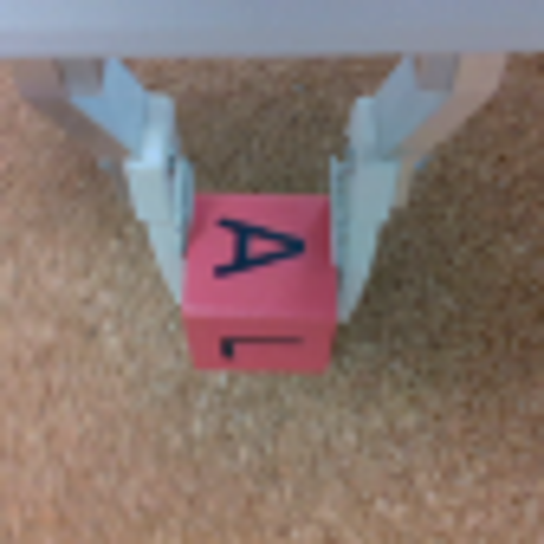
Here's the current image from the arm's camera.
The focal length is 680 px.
| point (288, 495) depth value | 19.4 centimeters |
| point (294, 229) distance from viewpoint | 18.1 centimeters |
| camera-to-point (365, 488) distance | 19.3 centimeters |
| point (378, 301) camera depth | 21.9 centimeters |
| deeper of point (35, 126) and point (359, 314) | point (35, 126) |
